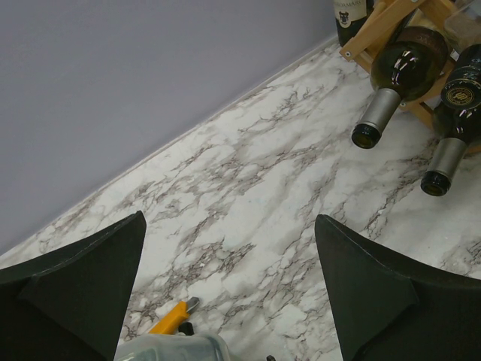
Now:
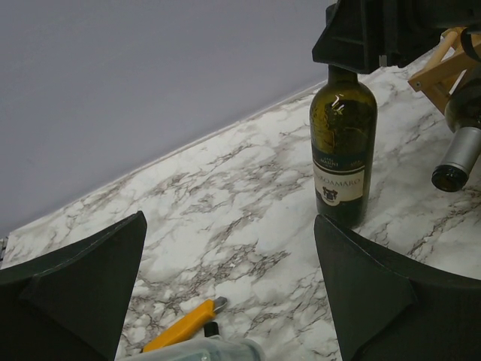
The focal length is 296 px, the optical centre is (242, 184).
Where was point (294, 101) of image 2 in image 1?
[250, 97]
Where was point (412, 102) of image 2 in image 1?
[359, 83]
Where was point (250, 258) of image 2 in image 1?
[218, 255]
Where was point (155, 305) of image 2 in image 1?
[131, 315]
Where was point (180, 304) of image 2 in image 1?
[156, 311]
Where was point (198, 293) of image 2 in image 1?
[171, 297]
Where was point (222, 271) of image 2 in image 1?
[193, 271]
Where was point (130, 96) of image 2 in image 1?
[84, 114]
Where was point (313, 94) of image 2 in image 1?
[267, 88]
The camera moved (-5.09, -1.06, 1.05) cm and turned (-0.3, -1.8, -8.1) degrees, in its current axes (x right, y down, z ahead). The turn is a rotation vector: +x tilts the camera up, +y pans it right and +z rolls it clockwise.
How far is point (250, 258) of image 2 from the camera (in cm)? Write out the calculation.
In image 1: (218, 255)
Lens distortion: small
Corrected for the turn = (218, 255) rotated by (0.3, 1.8, 8.1) degrees = (218, 250)
Parallax in x = 218 - 250 = -32 px
Pixels from centre = 218 - 242 = -24 px
Depth = (focal length × move right - pixels from centre × move ahead) / parallax = (296 × (-5.09) - (-24) × 1.05) / (-32) = (-1506.64 - (-25.2)) / (-32) = -1481.44 / (-32) = 46.3 cm
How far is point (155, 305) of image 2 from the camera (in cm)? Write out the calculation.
In image 1: (131, 315)
Lens distortion: small
Corrected for the turn = (131, 315) rotated by (0.3, 1.8, 8.1) degrees = (125, 296)
Parallax in x = 125 - 155 = -30 px
Pixels from centre = 125 - 242 = -117 px
Depth = (focal length × move right - pixels from centre × move ahead) / parallax = (296 × (-5.09) - (-117) × 1.05) / (-30) = (-1506.64 - (-122.85)) / (-30) = -1383.79 / (-30) = 46.1 cm
